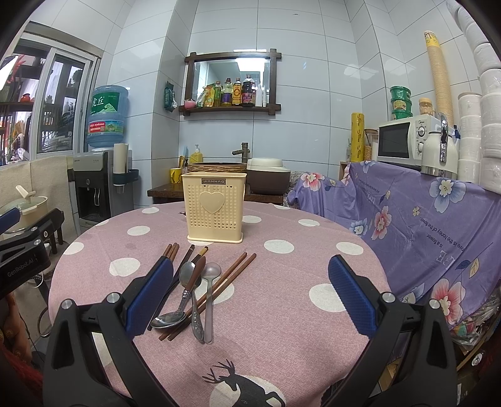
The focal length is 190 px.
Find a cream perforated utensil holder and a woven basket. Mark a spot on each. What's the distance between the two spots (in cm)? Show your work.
Cream perforated utensil holder: at (213, 195), depth ≈ 41.1 cm
Woven basket: at (197, 167), depth ≈ 103.9 cm
Gap across the image ≈ 28.1 cm
Depth gap = 103.9 − 41.1 = 62.8 cm
Total distance = √(gap across the image² + depth gap²) = √(28.1² + 62.8²) = 68.8 cm
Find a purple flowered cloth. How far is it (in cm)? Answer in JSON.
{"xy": [413, 228], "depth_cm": 50.4}
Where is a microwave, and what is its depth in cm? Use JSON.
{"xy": [402, 137], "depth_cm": 70.8}
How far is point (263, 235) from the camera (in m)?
0.487
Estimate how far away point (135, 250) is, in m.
0.365
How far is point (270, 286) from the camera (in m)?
0.286
